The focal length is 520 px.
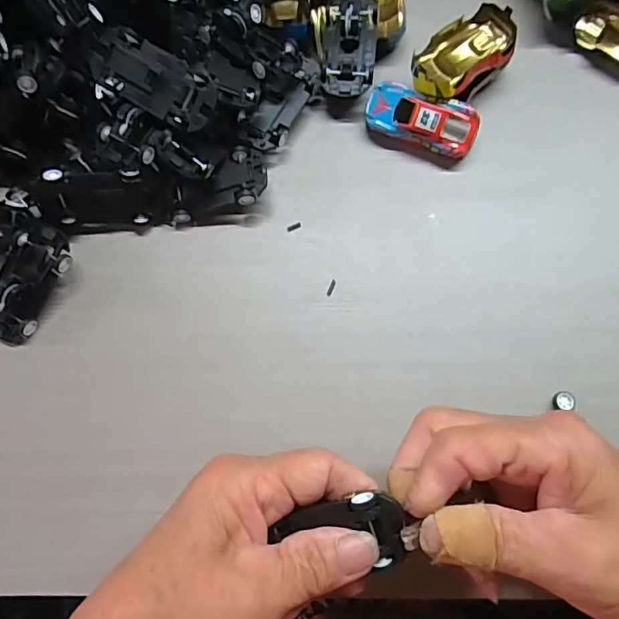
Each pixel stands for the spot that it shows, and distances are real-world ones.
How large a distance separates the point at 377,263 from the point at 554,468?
0.147 meters

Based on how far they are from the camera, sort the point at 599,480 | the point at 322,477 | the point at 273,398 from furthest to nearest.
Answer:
the point at 273,398
the point at 322,477
the point at 599,480

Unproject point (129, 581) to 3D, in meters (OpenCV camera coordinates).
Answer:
(-0.062, 0.093, 0.174)

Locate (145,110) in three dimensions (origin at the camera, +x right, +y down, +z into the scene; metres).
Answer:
(-0.083, -0.101, 0.273)

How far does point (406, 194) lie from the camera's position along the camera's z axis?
305 mm

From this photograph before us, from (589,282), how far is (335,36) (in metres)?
0.201

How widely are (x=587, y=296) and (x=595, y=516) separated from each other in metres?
0.151

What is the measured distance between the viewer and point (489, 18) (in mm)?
308

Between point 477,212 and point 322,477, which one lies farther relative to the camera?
point 477,212

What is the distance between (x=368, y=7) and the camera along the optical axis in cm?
31.4

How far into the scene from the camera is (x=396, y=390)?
268 mm

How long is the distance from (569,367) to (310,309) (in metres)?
0.140

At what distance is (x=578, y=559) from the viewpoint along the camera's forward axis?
16.6cm

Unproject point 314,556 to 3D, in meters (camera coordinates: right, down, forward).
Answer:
(0.002, 0.091, 0.188)

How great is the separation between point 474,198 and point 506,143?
40 mm

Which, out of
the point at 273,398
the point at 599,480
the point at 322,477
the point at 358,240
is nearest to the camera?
the point at 599,480

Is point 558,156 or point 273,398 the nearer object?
point 273,398

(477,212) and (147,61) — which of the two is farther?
(477,212)

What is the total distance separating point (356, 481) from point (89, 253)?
0.634 ft

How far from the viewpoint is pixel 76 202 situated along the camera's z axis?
28.5 centimetres

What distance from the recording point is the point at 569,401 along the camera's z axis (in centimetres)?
26.4

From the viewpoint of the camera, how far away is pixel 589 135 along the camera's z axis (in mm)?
311

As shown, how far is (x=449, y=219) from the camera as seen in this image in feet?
0.978
